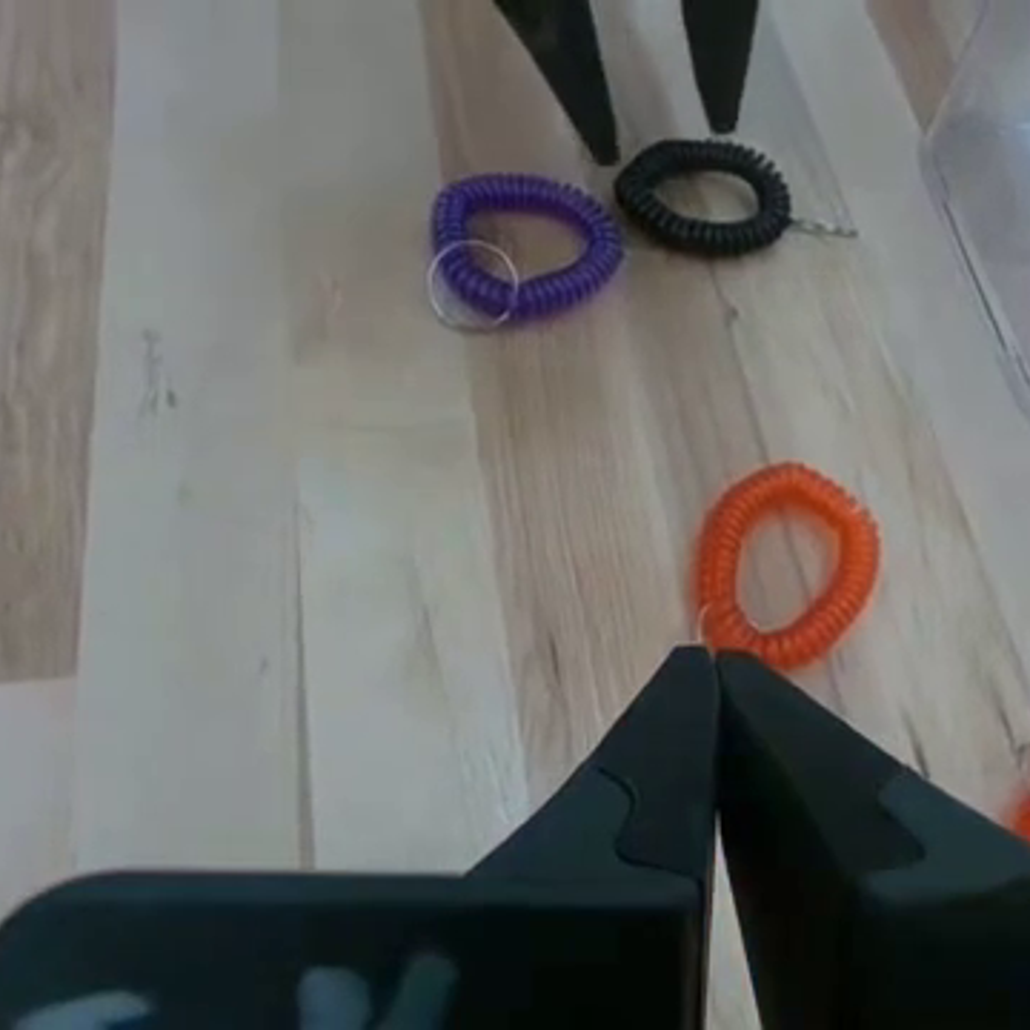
Prompt: If an outpainting tool extended the scene outward past the black coil, away from the purple keychain, which border would grow, right or left?
Response: right

Prompt: Pushed sideways the long way to the frame's border, which border does the black coil hit, right or left?
Response: left

